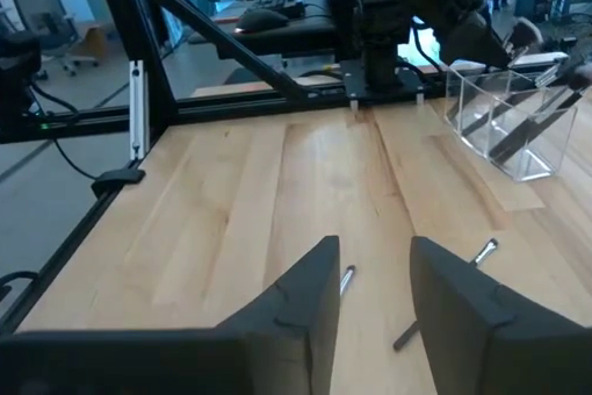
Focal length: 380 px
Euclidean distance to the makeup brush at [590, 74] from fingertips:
34.8 cm
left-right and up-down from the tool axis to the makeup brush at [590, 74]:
22.0 cm to the right, 3.2 cm up
